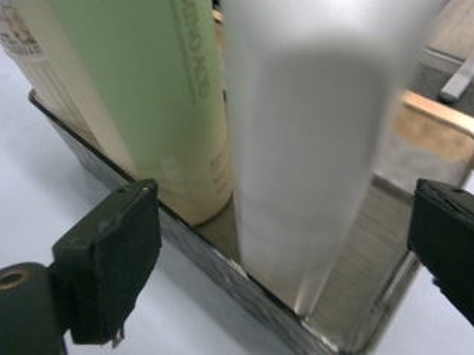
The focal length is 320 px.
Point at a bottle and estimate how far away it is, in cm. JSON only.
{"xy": [131, 51], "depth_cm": 12.2}
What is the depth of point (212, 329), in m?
0.202
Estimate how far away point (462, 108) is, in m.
1.207
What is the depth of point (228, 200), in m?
0.252
